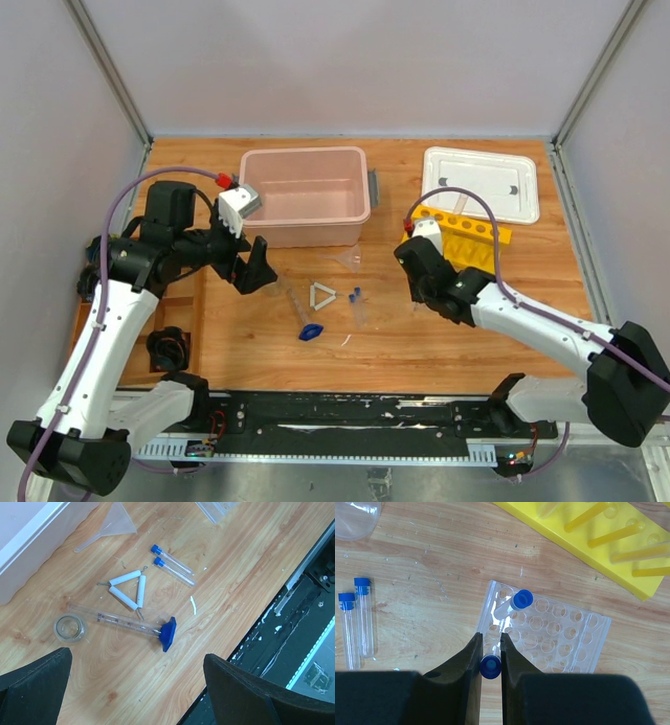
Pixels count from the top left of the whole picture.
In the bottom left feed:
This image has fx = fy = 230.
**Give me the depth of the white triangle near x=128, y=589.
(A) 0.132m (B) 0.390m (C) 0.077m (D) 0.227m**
B

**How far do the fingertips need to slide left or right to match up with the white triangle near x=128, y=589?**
0.018m to the left

